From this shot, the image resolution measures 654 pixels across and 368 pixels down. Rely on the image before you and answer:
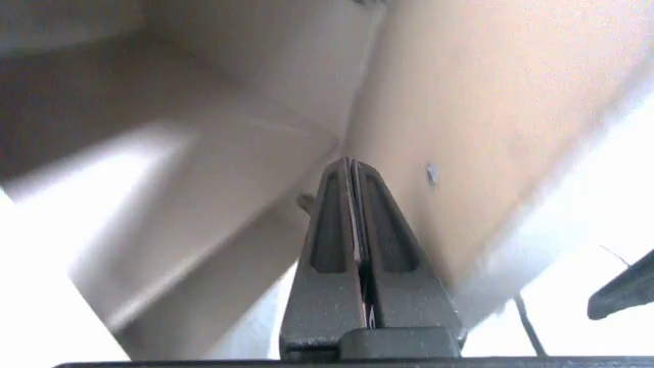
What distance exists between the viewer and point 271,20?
1.635ft

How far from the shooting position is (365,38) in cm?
43.4

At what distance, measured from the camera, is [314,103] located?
53.7cm

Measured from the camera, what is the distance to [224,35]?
22.01 inches

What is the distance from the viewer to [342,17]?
43.5cm

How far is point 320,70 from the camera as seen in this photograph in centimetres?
49.8

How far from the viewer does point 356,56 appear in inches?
17.92

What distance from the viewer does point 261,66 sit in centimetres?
55.4
